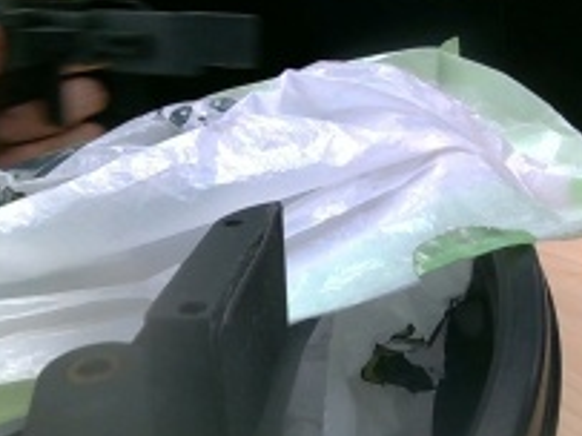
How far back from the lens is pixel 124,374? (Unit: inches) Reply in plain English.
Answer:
The estimated depth of pixel 124,374 from the camera is 2.7 inches.
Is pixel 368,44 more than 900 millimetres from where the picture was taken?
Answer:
yes
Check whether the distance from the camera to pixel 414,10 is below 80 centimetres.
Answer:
no
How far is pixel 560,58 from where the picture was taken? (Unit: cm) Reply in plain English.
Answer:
Pixel 560,58 is at a depth of 148.5 centimetres.
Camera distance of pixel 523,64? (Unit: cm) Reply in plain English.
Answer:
The estimated depth of pixel 523,64 from the camera is 160.2 centimetres.
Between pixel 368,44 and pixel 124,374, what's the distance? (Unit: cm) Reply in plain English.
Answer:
Going straight from pixel 368,44 to pixel 124,374 covers 162.2 centimetres.
